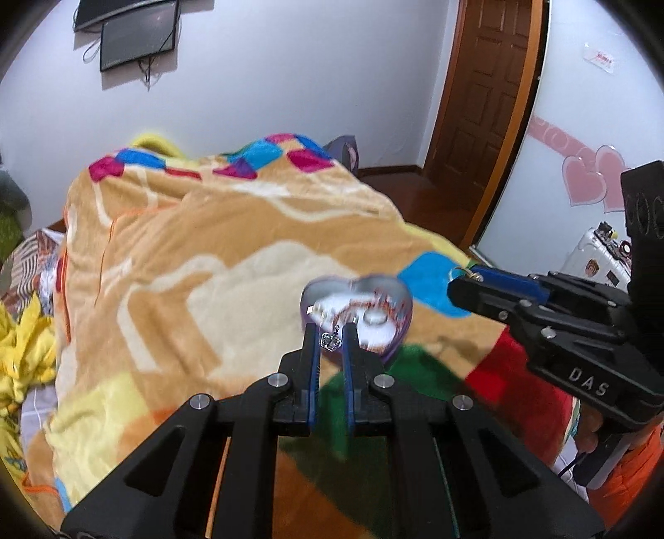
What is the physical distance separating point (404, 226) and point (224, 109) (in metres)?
1.25

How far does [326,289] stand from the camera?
24.2 centimetres

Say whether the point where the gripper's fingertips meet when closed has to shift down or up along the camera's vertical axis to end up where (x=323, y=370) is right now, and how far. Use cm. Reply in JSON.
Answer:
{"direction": "down", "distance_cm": 5.0}

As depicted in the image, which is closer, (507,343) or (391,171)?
(507,343)

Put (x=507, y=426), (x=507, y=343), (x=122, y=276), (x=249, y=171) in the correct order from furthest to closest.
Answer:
(x=249, y=171), (x=122, y=276), (x=507, y=343), (x=507, y=426)

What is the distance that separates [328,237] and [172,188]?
0.36 meters

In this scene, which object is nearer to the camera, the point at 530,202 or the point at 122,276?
the point at 122,276

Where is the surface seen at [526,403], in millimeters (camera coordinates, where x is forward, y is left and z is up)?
(163, -184, -129)

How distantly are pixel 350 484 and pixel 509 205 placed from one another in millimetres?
1248

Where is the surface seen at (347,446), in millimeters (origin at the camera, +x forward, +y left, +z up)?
(150, -10, -128)

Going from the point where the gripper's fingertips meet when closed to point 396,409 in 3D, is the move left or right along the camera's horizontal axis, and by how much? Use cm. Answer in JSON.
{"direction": "right", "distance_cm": 1.9}

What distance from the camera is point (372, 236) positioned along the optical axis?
34.1 cm

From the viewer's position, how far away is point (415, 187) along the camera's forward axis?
1.96m

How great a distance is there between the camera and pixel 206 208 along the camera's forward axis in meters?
0.31

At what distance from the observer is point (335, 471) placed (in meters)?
0.13

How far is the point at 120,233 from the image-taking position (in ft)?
1.14

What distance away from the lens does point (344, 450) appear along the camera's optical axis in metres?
0.15

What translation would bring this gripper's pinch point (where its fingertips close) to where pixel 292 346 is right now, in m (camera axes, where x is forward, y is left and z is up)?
(0.083, 0.035, -0.034)

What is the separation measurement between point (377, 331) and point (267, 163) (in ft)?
2.00

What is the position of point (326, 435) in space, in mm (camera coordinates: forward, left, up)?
(155, 4, -121)

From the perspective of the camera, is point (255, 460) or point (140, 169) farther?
point (140, 169)

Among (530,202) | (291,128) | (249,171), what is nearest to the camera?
(249,171)

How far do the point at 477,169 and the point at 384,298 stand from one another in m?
1.86

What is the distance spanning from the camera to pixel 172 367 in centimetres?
17.0

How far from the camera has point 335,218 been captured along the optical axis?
0.36 metres

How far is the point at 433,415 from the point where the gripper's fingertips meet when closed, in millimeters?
73

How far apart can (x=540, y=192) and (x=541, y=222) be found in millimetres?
135
